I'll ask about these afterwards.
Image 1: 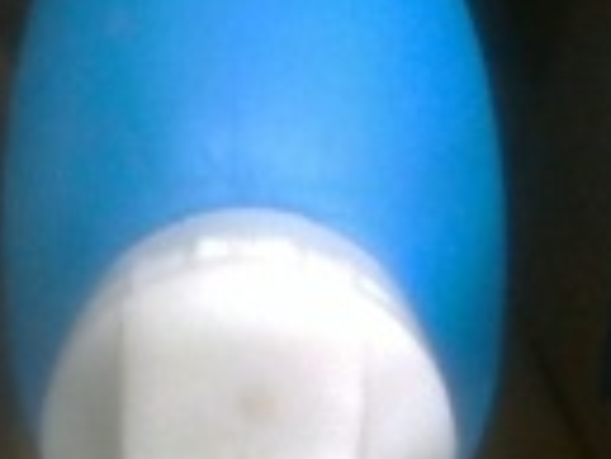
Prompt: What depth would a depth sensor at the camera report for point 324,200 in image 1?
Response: about 9.0 cm

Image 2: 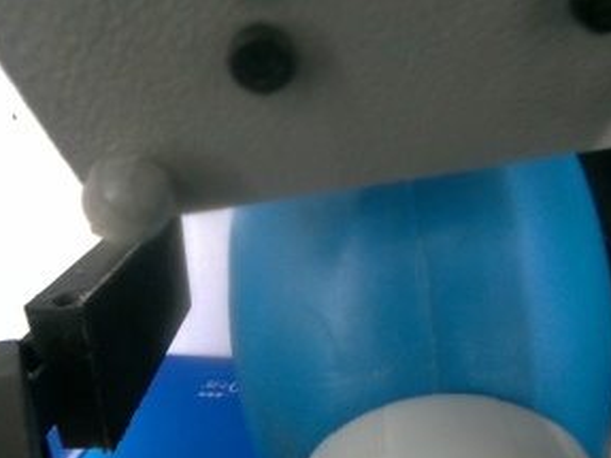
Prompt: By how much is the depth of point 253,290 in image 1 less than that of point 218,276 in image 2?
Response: 20.7 cm

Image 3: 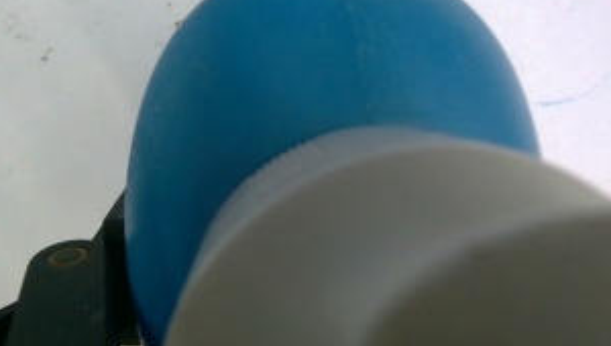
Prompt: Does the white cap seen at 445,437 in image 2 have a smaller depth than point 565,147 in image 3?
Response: yes

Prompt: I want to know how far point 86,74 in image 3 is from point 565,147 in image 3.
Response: about 23.5 cm

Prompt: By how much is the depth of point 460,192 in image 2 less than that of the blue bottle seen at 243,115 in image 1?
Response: 3.6 cm

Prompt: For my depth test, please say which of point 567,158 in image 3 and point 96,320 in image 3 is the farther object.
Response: point 567,158 in image 3

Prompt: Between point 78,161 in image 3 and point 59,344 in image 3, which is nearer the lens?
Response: point 59,344 in image 3

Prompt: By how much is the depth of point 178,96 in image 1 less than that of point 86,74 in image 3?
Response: 10.0 cm

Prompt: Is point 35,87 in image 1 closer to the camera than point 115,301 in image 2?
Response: no

